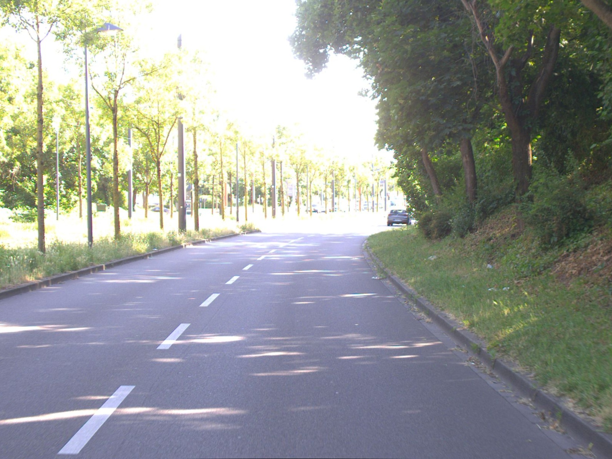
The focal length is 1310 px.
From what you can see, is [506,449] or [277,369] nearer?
[506,449]

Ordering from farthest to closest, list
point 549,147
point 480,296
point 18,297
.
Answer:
point 549,147 > point 18,297 > point 480,296

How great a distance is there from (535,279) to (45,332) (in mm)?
7361

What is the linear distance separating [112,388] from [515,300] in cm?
663

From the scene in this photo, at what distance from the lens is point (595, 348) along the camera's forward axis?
11364 mm

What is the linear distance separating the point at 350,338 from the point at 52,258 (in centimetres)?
1160

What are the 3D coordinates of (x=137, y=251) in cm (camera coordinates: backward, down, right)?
(-3624, 61, -467)

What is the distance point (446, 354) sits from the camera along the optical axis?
1408 cm

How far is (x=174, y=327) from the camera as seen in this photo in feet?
54.5

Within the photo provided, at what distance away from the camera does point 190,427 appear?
9178mm

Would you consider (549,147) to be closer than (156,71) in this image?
Yes

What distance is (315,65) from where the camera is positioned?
122 feet

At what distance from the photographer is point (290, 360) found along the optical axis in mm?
13303

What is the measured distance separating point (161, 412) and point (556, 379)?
312cm

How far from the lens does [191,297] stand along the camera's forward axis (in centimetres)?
2228

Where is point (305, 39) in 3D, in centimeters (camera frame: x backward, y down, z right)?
(-3790, -545, -1)

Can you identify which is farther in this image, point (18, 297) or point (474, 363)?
point (18, 297)

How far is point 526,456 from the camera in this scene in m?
8.27

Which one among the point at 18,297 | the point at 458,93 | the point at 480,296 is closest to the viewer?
the point at 480,296

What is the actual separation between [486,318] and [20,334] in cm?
555

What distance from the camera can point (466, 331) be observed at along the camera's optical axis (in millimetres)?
15132

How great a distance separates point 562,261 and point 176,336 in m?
6.52

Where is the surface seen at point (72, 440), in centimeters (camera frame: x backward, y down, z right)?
(-861, 138, -154)
